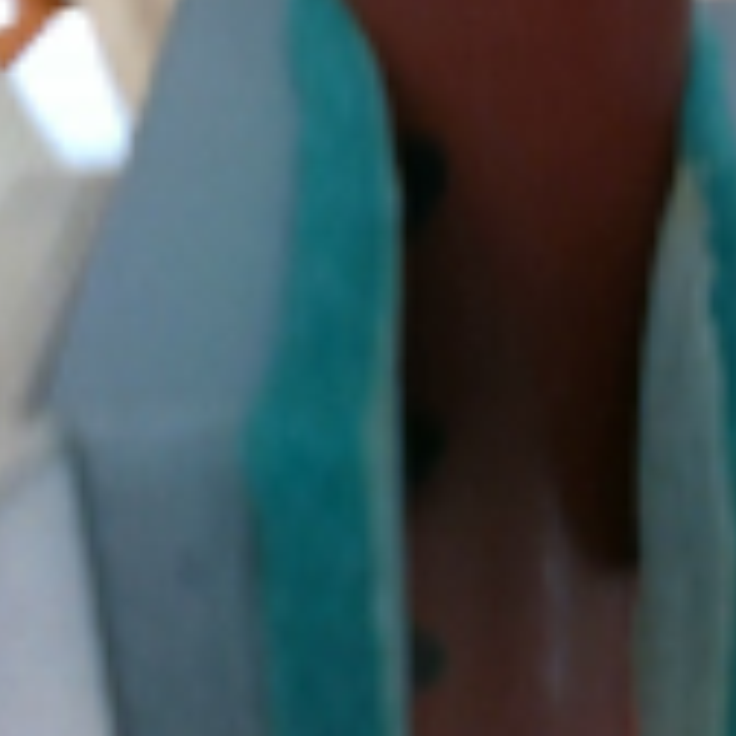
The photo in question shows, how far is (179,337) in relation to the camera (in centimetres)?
5.3

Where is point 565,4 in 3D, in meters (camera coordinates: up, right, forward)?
(0.017, 0.013, 0.067)

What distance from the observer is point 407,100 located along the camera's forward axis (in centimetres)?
7.1

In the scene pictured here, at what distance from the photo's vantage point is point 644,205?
0.074 m

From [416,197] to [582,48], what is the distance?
0.013 meters

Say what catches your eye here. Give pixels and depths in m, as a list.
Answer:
- brown sausage [512,65]: 0.068 m

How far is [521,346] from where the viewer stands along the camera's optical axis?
0.245 ft

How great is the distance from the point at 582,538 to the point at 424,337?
18 millimetres

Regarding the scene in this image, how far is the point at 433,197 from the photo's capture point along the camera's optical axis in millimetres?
72

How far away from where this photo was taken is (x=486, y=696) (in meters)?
0.085

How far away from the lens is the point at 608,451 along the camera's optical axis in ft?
0.260

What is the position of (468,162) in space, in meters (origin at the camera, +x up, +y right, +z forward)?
(0.010, 0.007, 0.071)

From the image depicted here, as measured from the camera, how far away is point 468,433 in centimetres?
7.7
